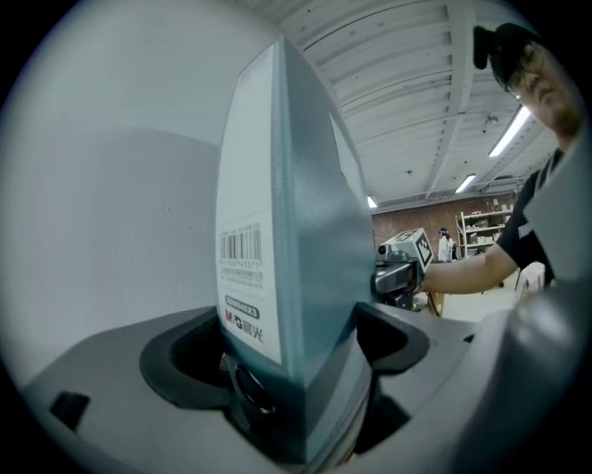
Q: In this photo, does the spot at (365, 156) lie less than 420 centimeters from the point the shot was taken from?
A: yes
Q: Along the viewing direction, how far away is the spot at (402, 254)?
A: 22.3 centimeters
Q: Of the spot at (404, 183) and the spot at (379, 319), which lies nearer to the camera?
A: the spot at (379, 319)
